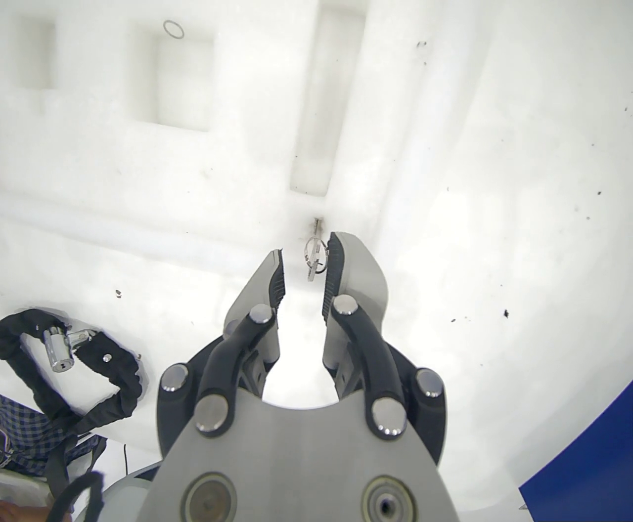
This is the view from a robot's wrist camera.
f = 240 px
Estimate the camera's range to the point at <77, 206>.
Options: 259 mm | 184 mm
184 mm
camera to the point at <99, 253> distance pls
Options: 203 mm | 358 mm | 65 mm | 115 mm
203 mm
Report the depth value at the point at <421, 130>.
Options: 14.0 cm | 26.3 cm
14.0 cm
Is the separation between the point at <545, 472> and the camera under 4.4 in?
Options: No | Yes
No
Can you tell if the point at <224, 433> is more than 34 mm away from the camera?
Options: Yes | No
Yes
